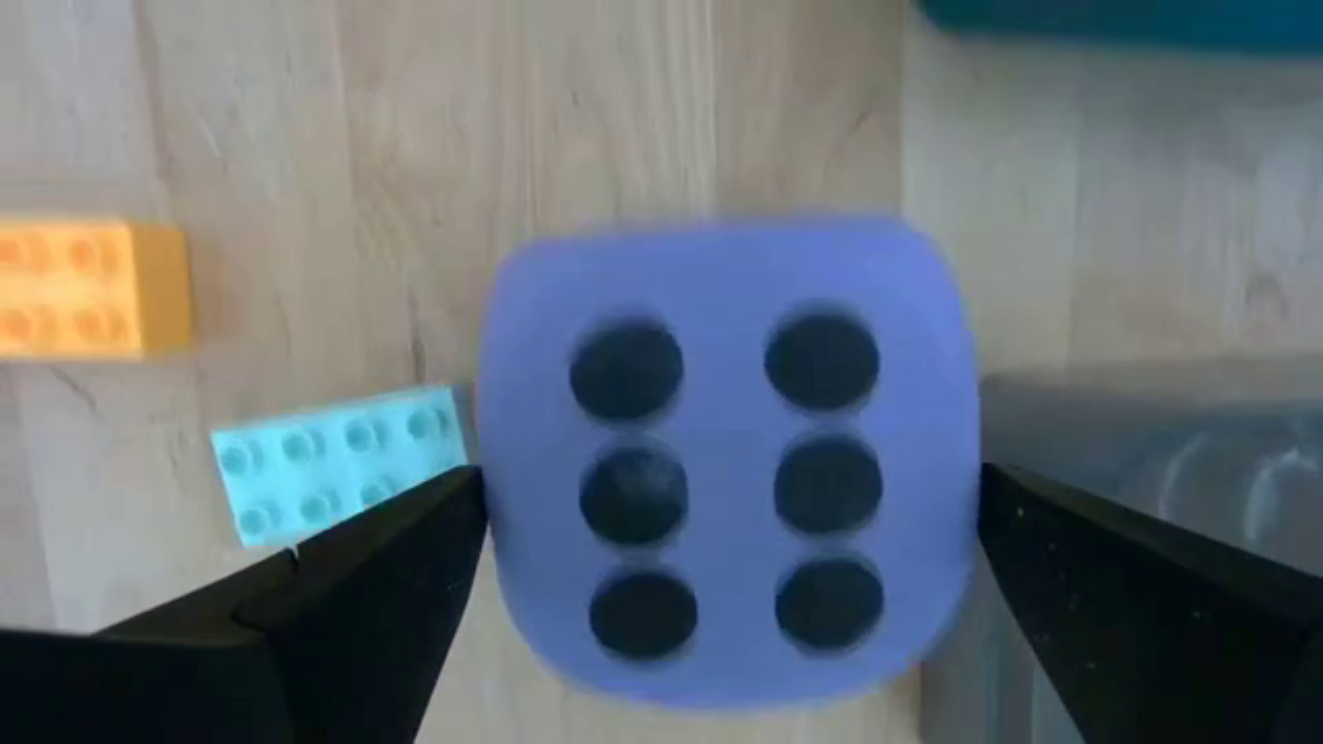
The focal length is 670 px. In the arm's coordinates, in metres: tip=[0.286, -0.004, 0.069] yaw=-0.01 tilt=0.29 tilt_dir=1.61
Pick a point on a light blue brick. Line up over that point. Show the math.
Light blue brick: pixel (315, 463)
Where the gripper would land: (728, 489)
Error right in the image: about -0.100 m
Error up in the image: about -0.008 m, after correcting for the viewing angle (in raw pixels, the point is above the landing spot)
Image right, in the arm's axes = (cos(yaw), sin(yaw)) = (cos(-0.01), sin(-0.01)) = (1.000, -0.010)
Image up, in the arm's axes = (-sin(yaw), cos(yaw)) = (0.010, 1.000)
Move = error right * image right + error up * image up = -0.100 * (1.000, -0.010) + (-0.008) * (0.010, 1.000) = (-0.100, -0.007) m
Goal = tip + move = (0.286, -0.004) + (-0.100, -0.007) = (0.186, -0.011) m
Length of the move = sqrt((-0.100)^2 + (-0.007)^2) = 0.100 m
Already lined up (within 0.02 m)? 0.100 >= 0.02, so no
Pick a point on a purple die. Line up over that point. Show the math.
Purple die: pixel (728, 391)
Where the gripper would land: (728, 489)
Error right in the image: about -0.001 m
Error up in the image: about 0.018 m
Image right, in the arm's axes = (cos(yaw), sin(yaw)) = (cos(-0.01), sin(-0.01)) = (1.000, -0.010)
Image up, in the arm's axes = (-sin(yaw), cos(yaw)) = (0.010, 1.000)
Move = error right * image right + error up * image up = -0.001 * (1.000, -0.010) + 0.018 * (0.010, 1.000) = (-0.001, 0.018) m
Goal = tip + move = (0.286, -0.004) + (-0.001, 0.018) = (0.285, 0.014) m
Length of the move = sqrt((-0.001)^2 + 0.018^2) = 0.018 m
Already lined up (within 0.02 m)? 0.018 < 0.02, so yes
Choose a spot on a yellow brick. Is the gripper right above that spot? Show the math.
Yellow brick: pixel (94, 275)
Where the gripper would land: (728, 489)
Error right in the image: about -0.142 m
Error up in the image: about 0.038 m
Image right, in the arm's axes = (cos(yaw), sin(yaw)) = (cos(-0.01), sin(-0.01)) = (1.000, -0.010)
Image up, in the arm's axes = (-sin(yaw), cos(yaw)) = (0.010, 1.000)
Move = error right * image right + error up * image up = -0.142 * (1.000, -0.010) + 0.038 * (0.010, 1.000) = (-0.142, 0.039) m
Goal = tip + move = (0.286, -0.004) + (-0.142, 0.039) = (0.144, 0.035) m
Length of the move = sqrt((-0.142)^2 + 0.039^2) = 0.147 m
Lined up (within 0.02 m)? 0.147 >= 0.02, so no
